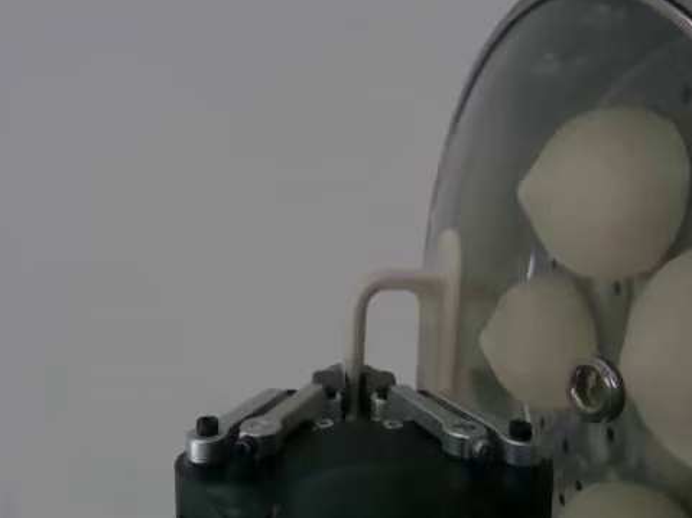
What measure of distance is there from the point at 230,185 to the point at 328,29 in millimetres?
186

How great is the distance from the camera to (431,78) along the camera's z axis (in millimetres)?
490

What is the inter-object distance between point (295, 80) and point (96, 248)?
26.2 cm

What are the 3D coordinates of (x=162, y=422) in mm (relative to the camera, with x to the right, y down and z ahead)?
(-184, 163, 465)

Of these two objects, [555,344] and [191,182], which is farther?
[191,182]

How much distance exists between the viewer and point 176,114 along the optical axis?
46.7 centimetres

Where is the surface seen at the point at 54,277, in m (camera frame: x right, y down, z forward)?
(-0.292, 0.019, 0.460)

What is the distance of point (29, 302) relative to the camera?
458mm

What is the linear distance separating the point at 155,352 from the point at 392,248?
0.858 ft

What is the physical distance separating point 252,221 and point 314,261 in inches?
2.95

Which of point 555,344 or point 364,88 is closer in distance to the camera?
point 555,344

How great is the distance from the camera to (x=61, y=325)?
0.460m

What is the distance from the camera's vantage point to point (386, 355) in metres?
0.494

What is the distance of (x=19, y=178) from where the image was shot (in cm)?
45.7

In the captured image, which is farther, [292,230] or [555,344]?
[292,230]

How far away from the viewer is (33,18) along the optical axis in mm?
454

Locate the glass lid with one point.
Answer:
(613, 269)

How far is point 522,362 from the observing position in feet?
0.826
